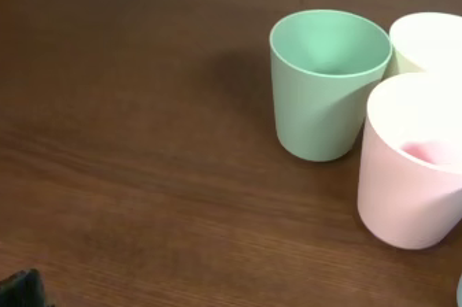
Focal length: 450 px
The green cup at x=329, y=45, the soft pink plastic cup at x=443, y=139: which is nearer to the fingertips?
The closer one is the soft pink plastic cup.
